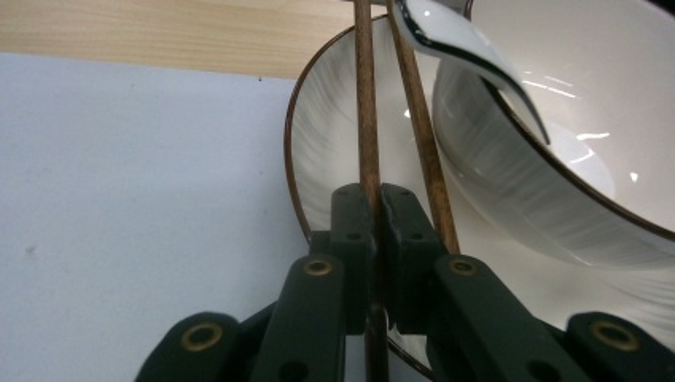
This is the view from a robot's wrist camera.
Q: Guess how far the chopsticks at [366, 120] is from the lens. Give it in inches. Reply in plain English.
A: The range from the camera to the chopsticks at [366, 120] is 4.8 inches.
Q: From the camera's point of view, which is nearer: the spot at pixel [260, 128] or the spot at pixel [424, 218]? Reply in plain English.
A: For the spot at pixel [260, 128] versus the spot at pixel [424, 218], closer to the camera is the spot at pixel [424, 218].
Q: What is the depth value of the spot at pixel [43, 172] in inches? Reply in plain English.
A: Looking through the camera, the spot at pixel [43, 172] is about 5.0 inches away.
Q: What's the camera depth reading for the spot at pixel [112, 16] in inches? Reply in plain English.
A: Seen from the camera, the spot at pixel [112, 16] lies at a depth of 7.8 inches.
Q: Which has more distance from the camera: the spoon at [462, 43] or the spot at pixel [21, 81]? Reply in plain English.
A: Between the spot at pixel [21, 81] and the spoon at [462, 43], the more distant from the lens is the spot at pixel [21, 81].
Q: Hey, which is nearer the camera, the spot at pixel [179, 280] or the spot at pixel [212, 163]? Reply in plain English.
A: Between the spot at pixel [212, 163] and the spot at pixel [179, 280], the nearer to the camera turns out to be the spot at pixel [179, 280].
